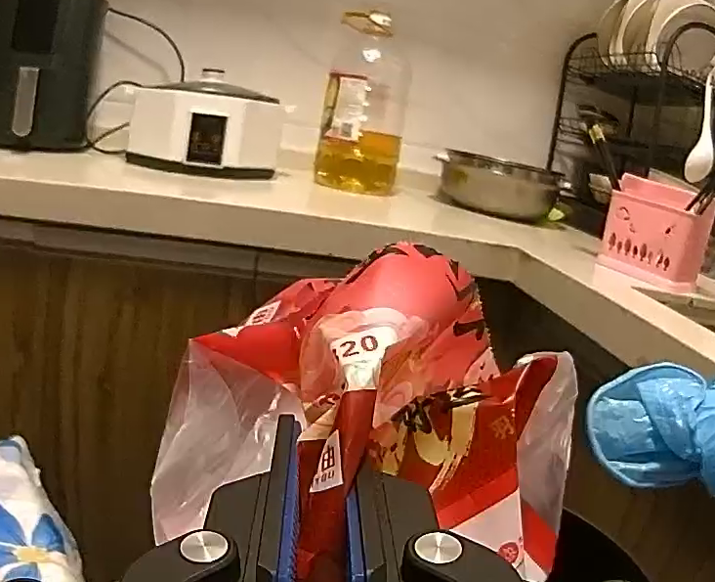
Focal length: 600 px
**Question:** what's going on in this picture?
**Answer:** a gripper is holding a crumpled, mostly red plastic bag in a kitchen, with a counter behind it holding a bottle of oil, a white cooker, a metal bowl and some dishes on a rack.

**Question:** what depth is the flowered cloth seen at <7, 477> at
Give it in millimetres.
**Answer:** 364 millimeters

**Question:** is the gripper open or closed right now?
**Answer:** closed on something

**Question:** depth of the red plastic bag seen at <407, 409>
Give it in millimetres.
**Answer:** 127 millimeters

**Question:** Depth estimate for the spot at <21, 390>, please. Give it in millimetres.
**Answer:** 727 millimeters

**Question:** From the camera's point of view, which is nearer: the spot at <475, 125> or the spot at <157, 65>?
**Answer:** The spot at <157, 65>

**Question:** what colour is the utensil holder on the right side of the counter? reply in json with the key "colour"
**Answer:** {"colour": "pink"}

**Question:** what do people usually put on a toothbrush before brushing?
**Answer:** toothpaste

